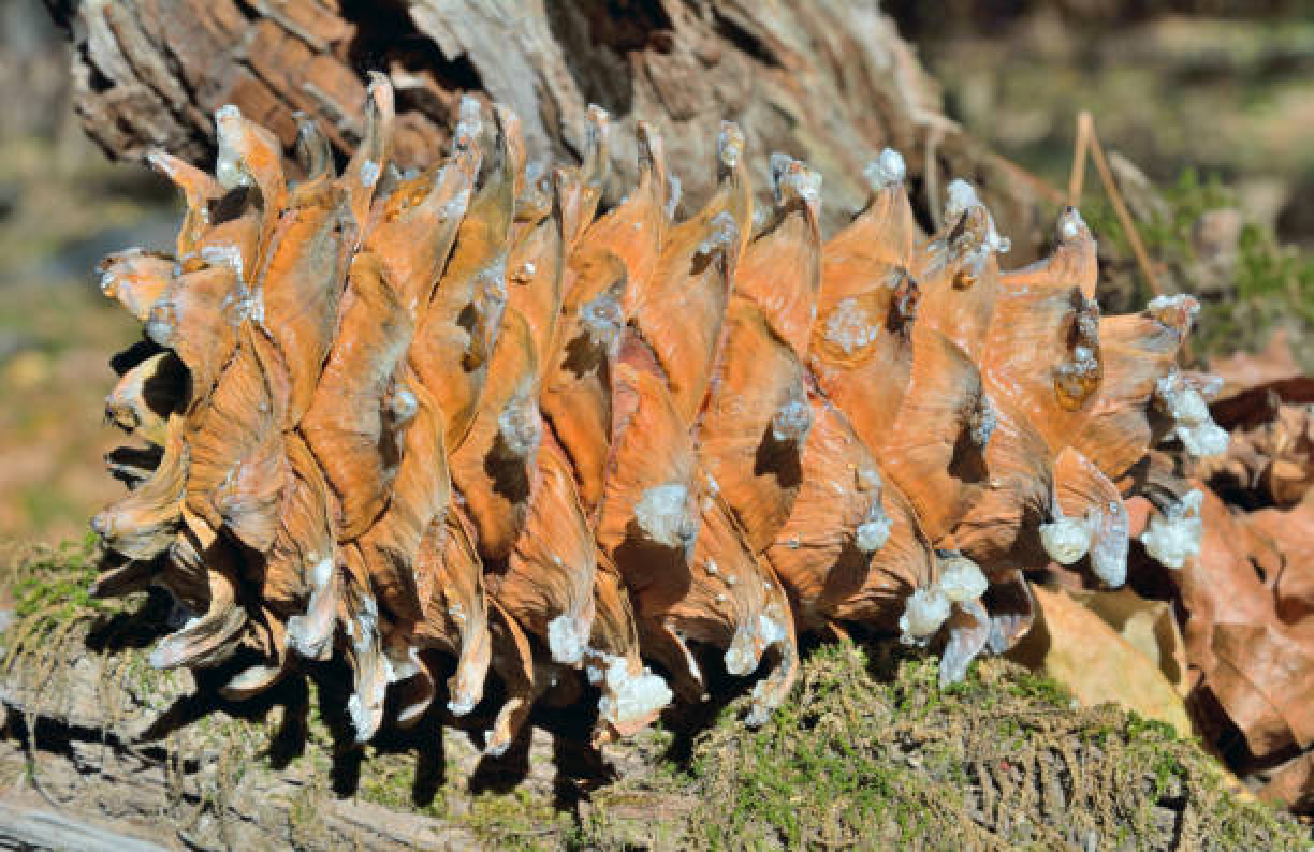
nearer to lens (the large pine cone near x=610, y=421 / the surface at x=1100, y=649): The large pine cone near x=610, y=421.
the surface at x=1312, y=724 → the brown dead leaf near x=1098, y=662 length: 50 mm.
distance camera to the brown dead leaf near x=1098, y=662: 406 mm.
